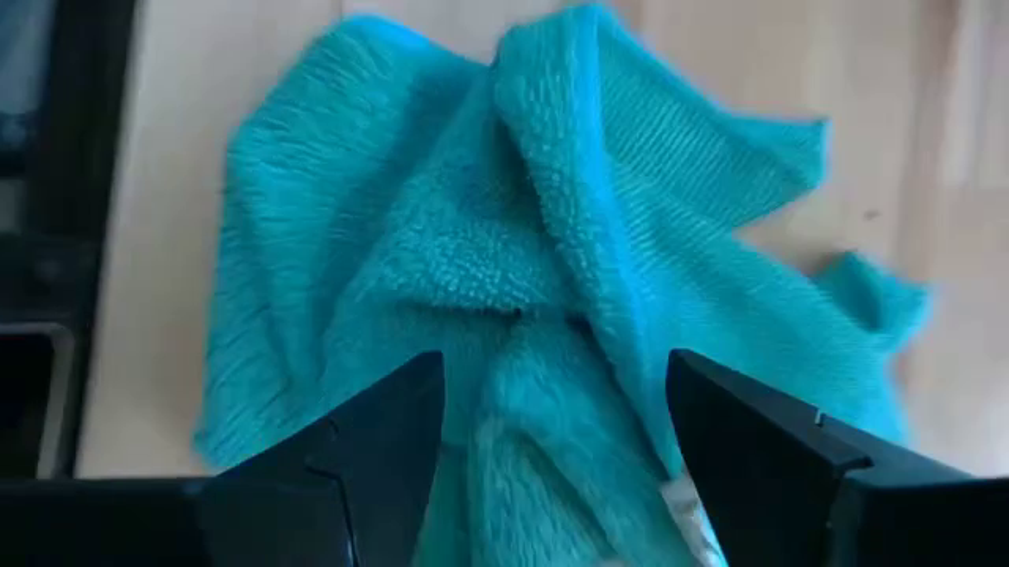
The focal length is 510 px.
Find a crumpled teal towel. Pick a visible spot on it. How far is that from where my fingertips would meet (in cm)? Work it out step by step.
Where the fingertips would meet: at (564, 371), depth: about 10.9 cm
Crumpled teal towel: at (551, 221), depth: about 10.7 cm
Ahead = object depth - fingertip depth = 10.7 - 10.9 = -0.2 cm
Right of the fingertips: about -0.3 cm
Down from the fingertips: about -3.2 cm
Total distance = sqrt(ahead^2 + right^2 + down^2) = sqrt((-0.2)^2 + (-0.3)^2 + (-3.2)^2) = 3.2 cm
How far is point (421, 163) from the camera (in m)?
0.123
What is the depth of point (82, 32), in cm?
13.4
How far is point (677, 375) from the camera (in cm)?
10.0
